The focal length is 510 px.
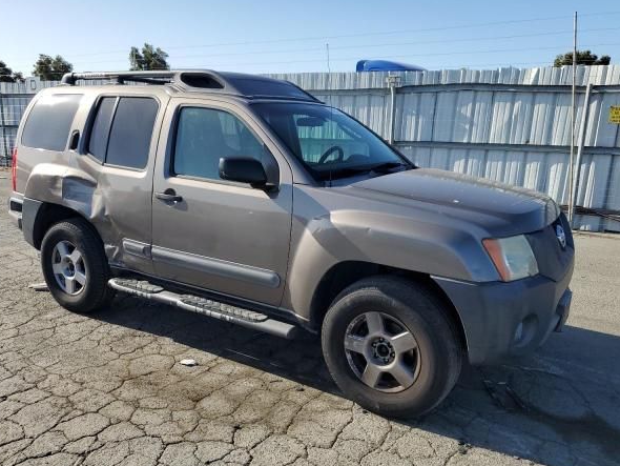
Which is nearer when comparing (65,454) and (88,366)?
(65,454)

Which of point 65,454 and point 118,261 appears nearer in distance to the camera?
point 65,454

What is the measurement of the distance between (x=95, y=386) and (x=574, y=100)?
8.12 m

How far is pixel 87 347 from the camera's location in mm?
3916

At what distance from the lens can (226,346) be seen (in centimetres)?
405

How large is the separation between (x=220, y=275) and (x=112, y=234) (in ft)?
3.83

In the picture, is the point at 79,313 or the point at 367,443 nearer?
the point at 367,443

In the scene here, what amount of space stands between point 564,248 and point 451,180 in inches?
34.2

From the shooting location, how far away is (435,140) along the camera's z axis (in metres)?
9.66

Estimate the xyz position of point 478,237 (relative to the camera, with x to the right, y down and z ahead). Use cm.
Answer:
(90, 2, 274)

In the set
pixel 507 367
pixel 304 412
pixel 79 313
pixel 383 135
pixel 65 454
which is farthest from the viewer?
pixel 383 135

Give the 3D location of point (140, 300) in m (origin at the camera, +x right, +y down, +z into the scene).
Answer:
(-1.68, 0.67, 5.03)

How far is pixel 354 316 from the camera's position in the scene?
3.08 metres

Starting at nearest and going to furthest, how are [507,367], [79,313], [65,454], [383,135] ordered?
[65,454], [507,367], [79,313], [383,135]

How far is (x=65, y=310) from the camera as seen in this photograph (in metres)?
4.64

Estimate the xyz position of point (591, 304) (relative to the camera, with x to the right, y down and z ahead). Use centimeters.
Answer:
(288, 73, 526)

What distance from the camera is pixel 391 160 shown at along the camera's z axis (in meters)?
4.09

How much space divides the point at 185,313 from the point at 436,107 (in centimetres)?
669

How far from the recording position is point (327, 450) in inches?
109

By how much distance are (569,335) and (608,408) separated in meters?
1.21

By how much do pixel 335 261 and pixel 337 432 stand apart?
0.99 metres

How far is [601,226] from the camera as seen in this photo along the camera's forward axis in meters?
8.82

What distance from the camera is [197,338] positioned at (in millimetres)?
4194
